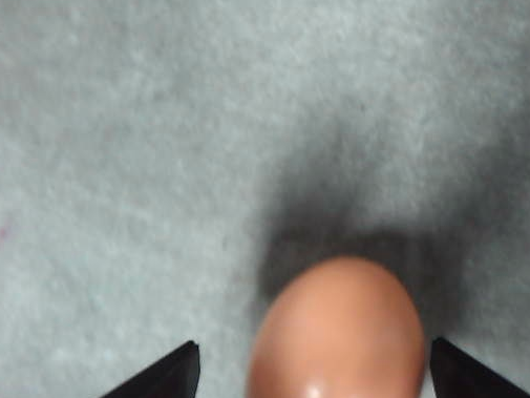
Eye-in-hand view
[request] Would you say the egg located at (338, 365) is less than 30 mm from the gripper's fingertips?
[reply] yes
